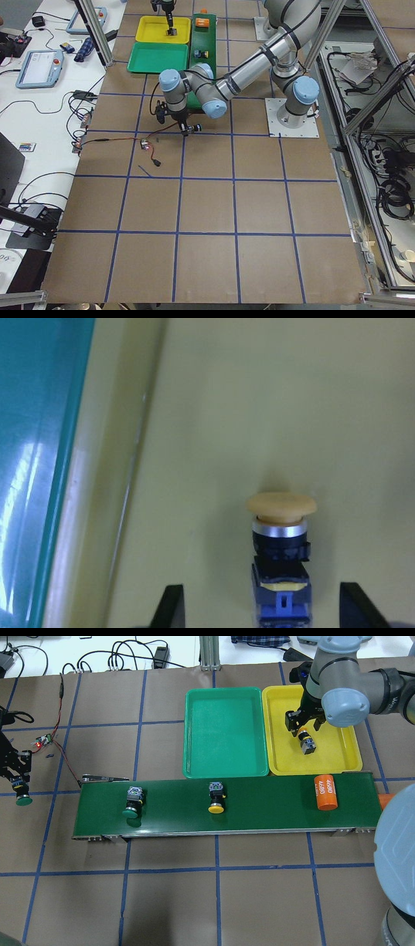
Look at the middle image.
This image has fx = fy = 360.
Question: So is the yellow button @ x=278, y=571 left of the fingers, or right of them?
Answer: Right

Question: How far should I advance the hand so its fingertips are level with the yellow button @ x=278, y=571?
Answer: 2.2 cm

